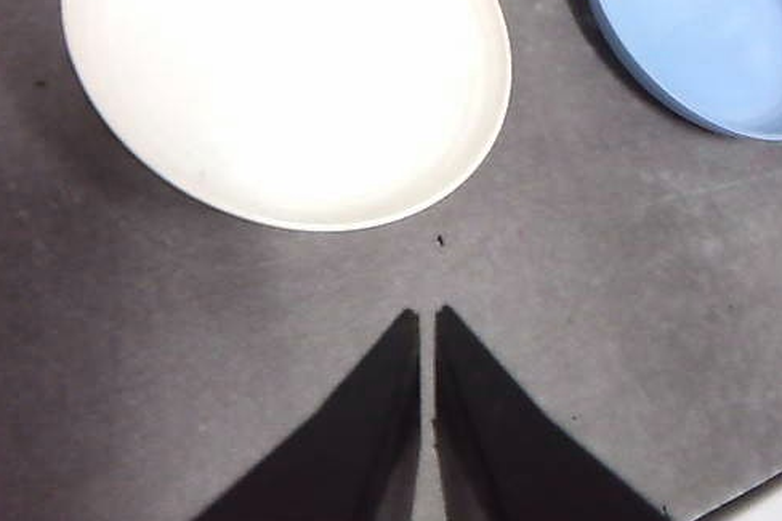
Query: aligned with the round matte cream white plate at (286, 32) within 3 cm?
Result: nope
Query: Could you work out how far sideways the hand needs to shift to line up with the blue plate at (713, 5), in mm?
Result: right: 186 mm
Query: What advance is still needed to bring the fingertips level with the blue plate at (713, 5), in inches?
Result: 14.9 in
